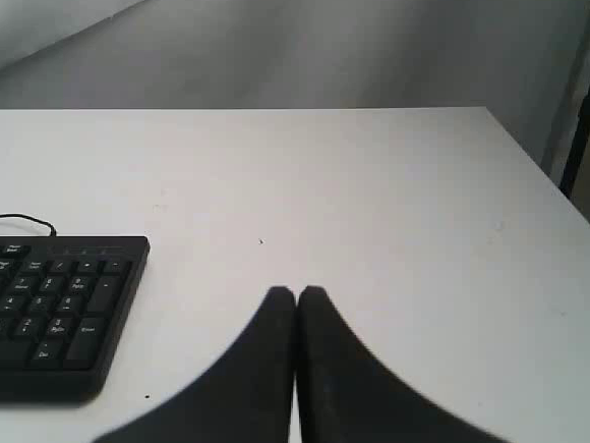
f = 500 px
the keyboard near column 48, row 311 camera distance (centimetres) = 33.0
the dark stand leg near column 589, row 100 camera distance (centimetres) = 81.9
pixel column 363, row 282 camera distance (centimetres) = 39.1
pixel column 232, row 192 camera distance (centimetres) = 49.7
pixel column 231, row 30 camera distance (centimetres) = 84.3
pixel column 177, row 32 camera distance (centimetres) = 84.2
